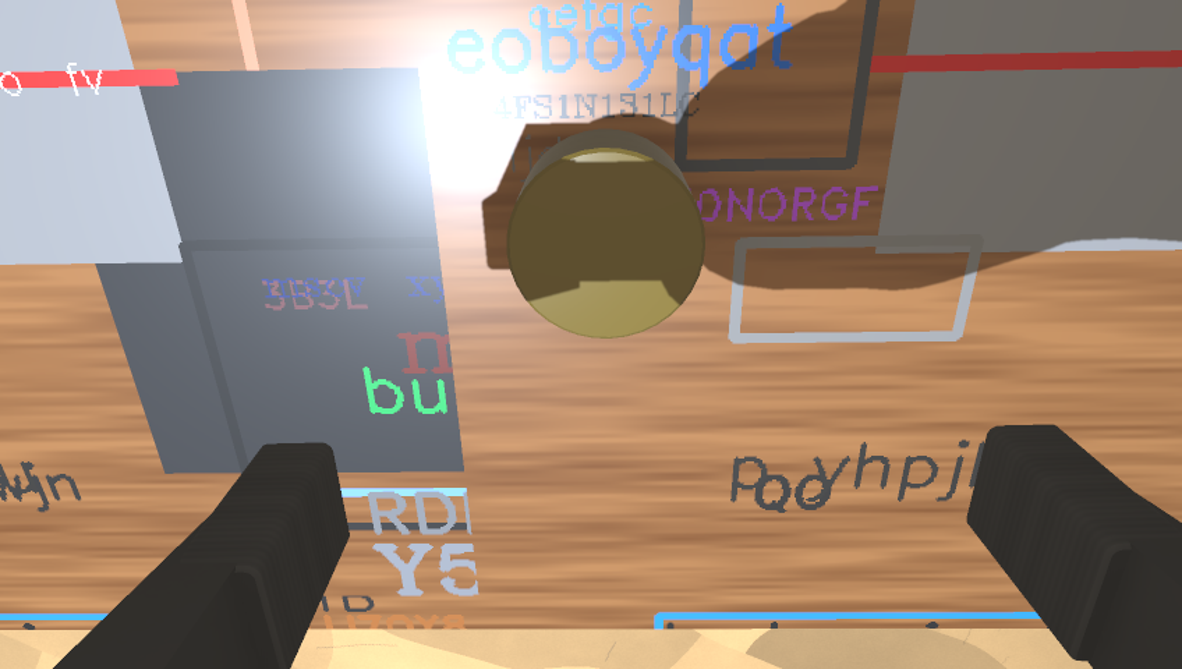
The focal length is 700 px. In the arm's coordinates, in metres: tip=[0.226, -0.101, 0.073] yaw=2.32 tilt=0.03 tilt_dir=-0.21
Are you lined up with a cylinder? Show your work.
Cylinder: pixel (605, 236)
Spot straight below the gripper: (638, 308)
Error right in the image ≈ -0.008 m
Error up in the image ≈ 0.018 m
Image right, in the arm's axes = (cos(yaw), sin(yaw)) = (cos(2.32), sin(2.32)) = (-0.681, 0.732)
Image up, in the arm's axes = (-sin(yaw), cos(yaw)) = (-0.732, -0.681)
Move = error right × image right + error up × image up = -0.008 × (-0.681, 0.732) + 0.018 × (-0.732, -0.681) = (-0.008, -0.018) m
New position = tip + move = (0.226, -0.101) + (-0.008, -0.018) = (0.218, -0.119) m
Distance to move = √((-0.008)² + (-0.018)²) = 0.01970 m
Lined up (within 0.02 m)? 0.01970 < 0.02, so yes
